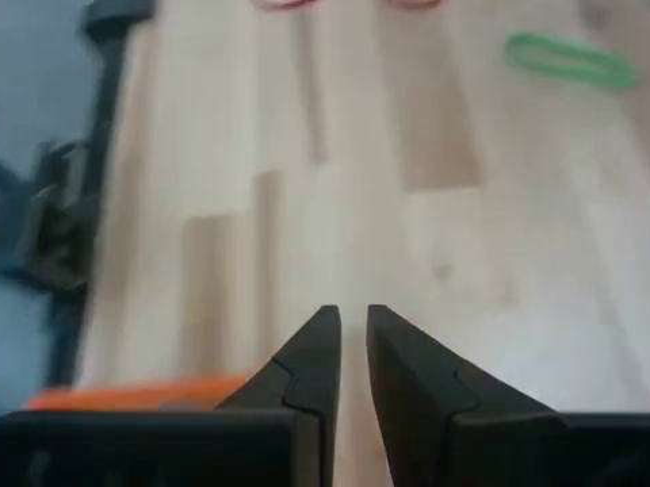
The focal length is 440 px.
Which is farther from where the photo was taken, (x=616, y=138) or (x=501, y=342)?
(x=616, y=138)

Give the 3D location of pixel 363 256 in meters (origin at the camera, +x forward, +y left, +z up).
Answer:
(0.241, -0.021, -0.007)

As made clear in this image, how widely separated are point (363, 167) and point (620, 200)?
0.459 ft

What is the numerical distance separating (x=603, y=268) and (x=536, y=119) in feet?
0.319

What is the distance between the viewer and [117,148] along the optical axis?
0.289 metres

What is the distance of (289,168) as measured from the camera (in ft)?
0.883

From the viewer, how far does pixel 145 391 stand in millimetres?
167

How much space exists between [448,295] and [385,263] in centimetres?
3.7

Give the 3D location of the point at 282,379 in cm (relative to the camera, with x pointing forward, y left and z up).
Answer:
(6.7, 0.7, -2.1)

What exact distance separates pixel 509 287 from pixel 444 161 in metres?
0.082

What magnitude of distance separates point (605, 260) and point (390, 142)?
132 mm

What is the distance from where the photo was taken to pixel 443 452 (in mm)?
62

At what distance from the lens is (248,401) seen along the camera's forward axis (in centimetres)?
6.1

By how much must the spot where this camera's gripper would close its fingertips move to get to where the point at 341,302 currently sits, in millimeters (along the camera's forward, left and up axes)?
(121, -1, -11)

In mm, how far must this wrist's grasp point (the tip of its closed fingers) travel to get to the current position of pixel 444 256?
140

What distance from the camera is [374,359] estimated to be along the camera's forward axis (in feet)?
0.315

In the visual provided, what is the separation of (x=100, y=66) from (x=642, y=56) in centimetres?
36.8

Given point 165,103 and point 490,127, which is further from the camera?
point 165,103

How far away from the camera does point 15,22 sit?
0.356m

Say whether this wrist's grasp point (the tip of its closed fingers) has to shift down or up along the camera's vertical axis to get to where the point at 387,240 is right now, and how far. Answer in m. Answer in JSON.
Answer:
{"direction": "up", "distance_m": 0.021}

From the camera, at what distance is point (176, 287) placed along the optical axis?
24.3cm

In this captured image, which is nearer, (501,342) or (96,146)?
(501,342)

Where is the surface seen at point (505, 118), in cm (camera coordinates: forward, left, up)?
(26.9, -10.9, 7.6)

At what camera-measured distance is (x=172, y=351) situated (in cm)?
22.8

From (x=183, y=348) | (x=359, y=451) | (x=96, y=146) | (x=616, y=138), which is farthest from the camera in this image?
(x=96, y=146)

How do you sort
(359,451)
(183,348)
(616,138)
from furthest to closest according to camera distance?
(616,138), (183,348), (359,451)

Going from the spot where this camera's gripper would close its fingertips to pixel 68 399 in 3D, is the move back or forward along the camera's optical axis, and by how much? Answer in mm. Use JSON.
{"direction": "forward", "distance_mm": 59}
